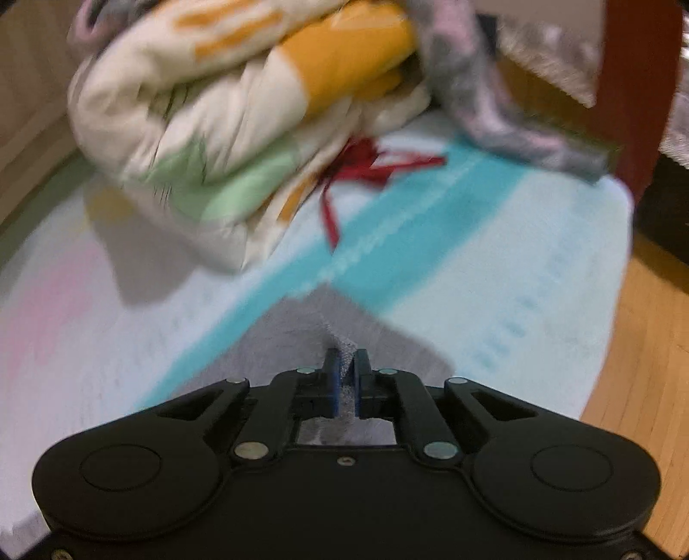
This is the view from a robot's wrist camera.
Please report the distance between the lens and the spot at (202, 35). A rough figure will do. Spell it out. Seventeen centimetres.
Give the depth of the spot at (440, 331) relative to the camera. A rough figure will do. Spell it out. Twenty-three centimetres.
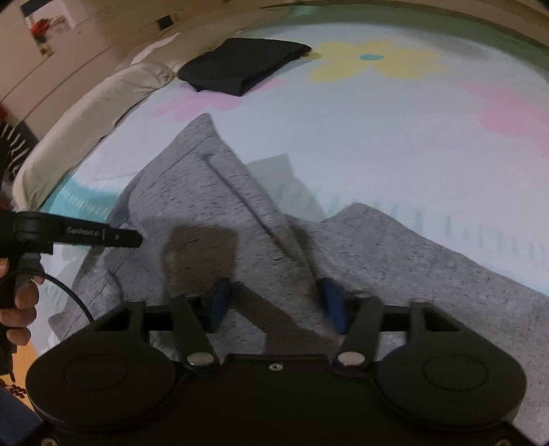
Please report the distance between the lens and the spot at (363, 132). A rough figure will do. Spell it out. Twenty-seven centimetres.
Give the depth of the spot at (68, 197) relative to the camera. A rough figure will do. Spell it out. Thirty-seven centimetres.
